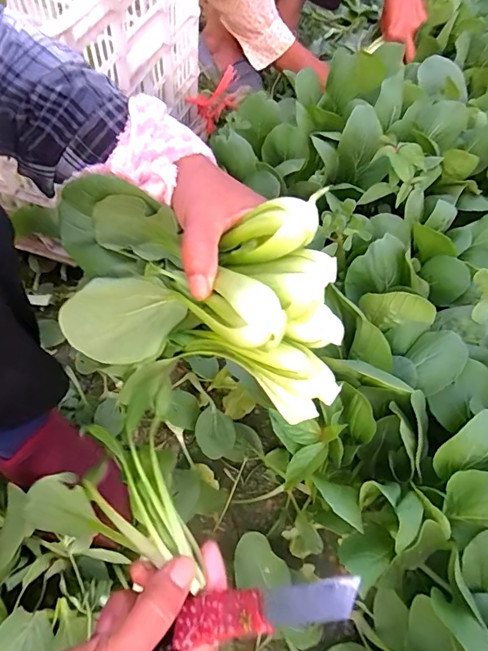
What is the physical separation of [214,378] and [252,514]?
0.535 ft

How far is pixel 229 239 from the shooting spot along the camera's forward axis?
286 millimetres

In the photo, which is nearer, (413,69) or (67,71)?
(67,71)

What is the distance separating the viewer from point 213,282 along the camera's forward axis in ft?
0.864

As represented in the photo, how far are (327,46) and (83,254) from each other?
100.9 cm

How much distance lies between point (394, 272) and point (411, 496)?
0.227 meters

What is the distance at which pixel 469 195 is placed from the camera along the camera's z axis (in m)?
0.612

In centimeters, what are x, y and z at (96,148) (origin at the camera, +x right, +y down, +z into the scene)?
(-10.4, -12.4, 30.6)

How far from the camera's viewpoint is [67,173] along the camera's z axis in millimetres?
322

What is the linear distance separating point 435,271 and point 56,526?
0.452 m

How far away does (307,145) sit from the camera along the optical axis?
59.5 centimetres

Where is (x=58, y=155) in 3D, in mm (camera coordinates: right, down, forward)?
(-134, -123, 314)

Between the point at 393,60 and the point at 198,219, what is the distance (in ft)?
1.895

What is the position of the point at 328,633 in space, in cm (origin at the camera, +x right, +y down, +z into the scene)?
(8.2, 30.0, 44.4)

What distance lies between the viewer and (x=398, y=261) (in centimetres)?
47.5

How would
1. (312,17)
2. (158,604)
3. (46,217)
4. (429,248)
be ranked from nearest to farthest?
(158,604), (429,248), (46,217), (312,17)

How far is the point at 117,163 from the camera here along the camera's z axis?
296 millimetres

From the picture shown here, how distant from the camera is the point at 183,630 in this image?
0.240 m

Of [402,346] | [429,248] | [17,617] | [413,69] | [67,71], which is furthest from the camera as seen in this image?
[413,69]

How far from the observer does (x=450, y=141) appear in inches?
25.55

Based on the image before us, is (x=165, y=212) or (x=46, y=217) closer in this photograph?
(x=165, y=212)

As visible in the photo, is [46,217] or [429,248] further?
[46,217]

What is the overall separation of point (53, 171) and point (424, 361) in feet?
1.212
